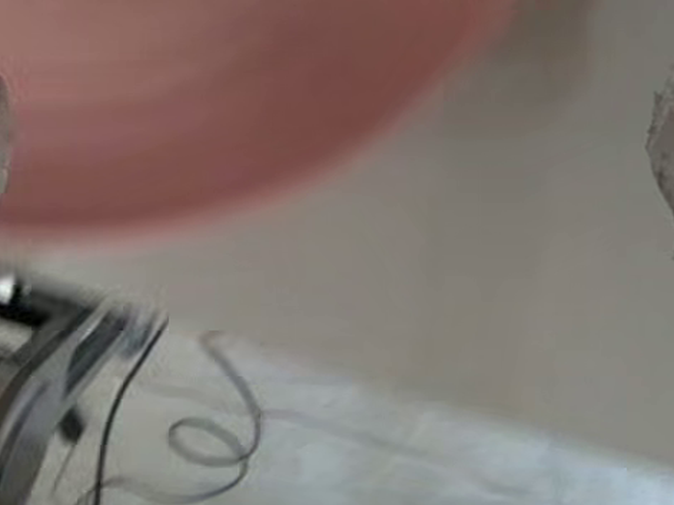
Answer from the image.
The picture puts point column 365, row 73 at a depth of 14.5 cm.
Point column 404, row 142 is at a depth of 15.4 cm.
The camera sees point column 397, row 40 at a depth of 14.2 cm.
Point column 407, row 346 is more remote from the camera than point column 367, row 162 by 3.1 cm.
